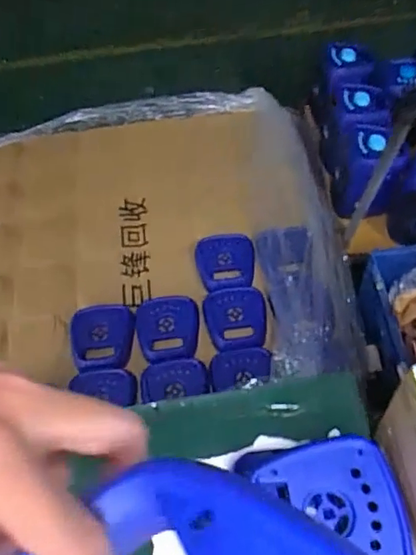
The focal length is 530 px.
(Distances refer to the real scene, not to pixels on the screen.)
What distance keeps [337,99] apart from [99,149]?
0.889 m

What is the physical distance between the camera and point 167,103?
2.034 meters

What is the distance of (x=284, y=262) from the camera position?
1.512m

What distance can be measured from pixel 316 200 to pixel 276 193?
16.3 centimetres

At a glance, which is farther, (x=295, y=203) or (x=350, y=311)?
(x=295, y=203)

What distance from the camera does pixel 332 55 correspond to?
200.1cm

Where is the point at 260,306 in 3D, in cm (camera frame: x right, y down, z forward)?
(14.4, 8.0, 144.2)

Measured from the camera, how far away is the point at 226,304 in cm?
144.9

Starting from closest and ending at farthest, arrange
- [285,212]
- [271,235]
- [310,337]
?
[310,337] < [271,235] < [285,212]

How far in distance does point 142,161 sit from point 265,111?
516mm

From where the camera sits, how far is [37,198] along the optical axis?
6.239 ft

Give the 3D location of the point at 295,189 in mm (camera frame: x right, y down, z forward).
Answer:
(308, -311, 1849)

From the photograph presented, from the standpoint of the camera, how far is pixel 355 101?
1.804 metres

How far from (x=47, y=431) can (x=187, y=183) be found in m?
1.807

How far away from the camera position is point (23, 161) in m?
1.869

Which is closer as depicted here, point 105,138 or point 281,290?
point 281,290

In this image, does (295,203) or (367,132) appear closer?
(367,132)

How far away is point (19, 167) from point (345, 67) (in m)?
1.266

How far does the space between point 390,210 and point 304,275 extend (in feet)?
1.152

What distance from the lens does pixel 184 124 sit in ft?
6.630

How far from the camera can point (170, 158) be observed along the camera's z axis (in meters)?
1.990

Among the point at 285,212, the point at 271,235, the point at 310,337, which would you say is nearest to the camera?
the point at 310,337

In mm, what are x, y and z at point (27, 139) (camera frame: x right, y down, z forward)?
(-653, -499, 1922)
